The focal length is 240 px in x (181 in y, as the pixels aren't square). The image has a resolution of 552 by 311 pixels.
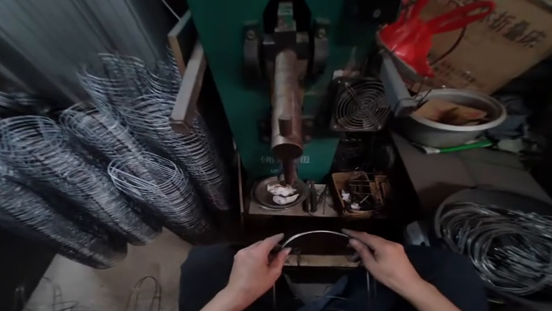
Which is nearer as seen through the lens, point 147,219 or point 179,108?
point 179,108

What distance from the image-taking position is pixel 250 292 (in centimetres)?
28.1

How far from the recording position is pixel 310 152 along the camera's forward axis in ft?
2.931

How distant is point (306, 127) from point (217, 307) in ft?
2.061

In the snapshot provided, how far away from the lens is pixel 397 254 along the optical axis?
32.1 cm

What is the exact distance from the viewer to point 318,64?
52.4 cm

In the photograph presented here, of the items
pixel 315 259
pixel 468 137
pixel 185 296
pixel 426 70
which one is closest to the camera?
pixel 185 296

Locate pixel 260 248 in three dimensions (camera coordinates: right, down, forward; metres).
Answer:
(-0.024, 0.184, 0.327)

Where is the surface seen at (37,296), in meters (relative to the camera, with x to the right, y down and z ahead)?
(-1.007, 0.770, 0.859)

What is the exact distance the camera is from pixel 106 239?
0.930 m

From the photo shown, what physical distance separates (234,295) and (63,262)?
1.134m

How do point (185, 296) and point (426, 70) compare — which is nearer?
point (185, 296)

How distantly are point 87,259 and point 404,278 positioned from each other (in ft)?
3.912

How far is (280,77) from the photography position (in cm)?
42.6

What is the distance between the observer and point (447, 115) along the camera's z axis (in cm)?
82.9

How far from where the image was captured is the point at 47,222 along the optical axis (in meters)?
0.731

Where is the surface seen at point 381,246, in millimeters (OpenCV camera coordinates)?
(163, 181, 329)

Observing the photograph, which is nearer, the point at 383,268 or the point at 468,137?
the point at 383,268

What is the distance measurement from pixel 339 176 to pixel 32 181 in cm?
95.0

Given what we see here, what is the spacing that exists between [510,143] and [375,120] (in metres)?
0.655

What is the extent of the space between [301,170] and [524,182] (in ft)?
2.458

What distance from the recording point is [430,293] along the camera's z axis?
0.276 m

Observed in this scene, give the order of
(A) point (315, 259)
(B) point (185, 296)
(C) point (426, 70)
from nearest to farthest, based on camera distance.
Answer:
(B) point (185, 296), (C) point (426, 70), (A) point (315, 259)
